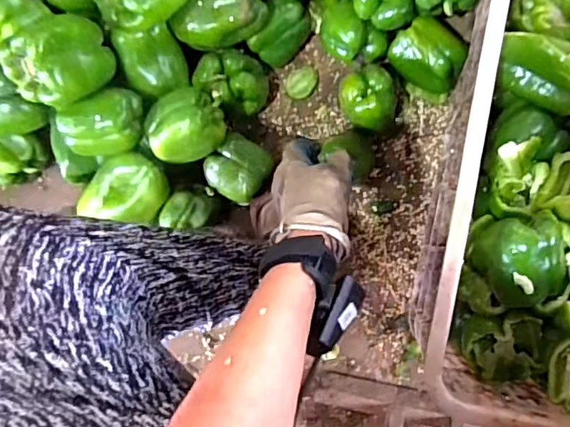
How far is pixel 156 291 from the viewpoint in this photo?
465 millimetres

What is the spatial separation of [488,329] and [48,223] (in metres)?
0.388

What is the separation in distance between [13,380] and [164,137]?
356 mm

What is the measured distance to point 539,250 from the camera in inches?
15.81

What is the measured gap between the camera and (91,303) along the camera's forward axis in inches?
15.49

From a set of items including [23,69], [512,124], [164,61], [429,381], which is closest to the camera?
[429,381]

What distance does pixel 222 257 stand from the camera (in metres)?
0.553

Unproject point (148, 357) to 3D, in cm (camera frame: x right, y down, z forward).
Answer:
(-8.8, 10.0, 38.8)

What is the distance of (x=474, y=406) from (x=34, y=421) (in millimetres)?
307

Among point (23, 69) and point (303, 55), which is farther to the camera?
point (303, 55)

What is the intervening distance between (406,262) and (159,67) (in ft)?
1.334

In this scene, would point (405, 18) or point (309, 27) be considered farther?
point (309, 27)

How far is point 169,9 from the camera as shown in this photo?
24.62 inches

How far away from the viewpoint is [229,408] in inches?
12.24

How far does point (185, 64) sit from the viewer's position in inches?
27.57

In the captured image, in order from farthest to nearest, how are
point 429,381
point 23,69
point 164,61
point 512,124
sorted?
point 164,61 → point 23,69 → point 512,124 → point 429,381

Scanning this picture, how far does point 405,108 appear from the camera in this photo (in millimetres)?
706

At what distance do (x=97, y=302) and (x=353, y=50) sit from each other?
431 mm

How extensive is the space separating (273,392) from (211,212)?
1.306 ft

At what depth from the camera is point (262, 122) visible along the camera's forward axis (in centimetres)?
74.6

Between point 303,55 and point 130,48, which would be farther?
point 303,55

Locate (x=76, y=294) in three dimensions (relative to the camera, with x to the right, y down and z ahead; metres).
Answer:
(-0.133, 0.055, 0.387)

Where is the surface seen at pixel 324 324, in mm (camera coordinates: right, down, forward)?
(36, 91, 421)
